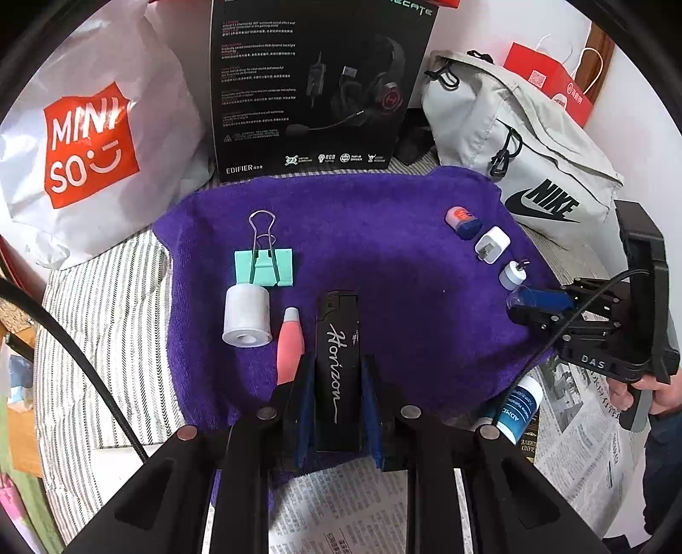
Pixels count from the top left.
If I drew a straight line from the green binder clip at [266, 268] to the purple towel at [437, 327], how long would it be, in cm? 13.3
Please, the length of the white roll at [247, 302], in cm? 3.9
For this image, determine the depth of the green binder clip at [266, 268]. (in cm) 17.8
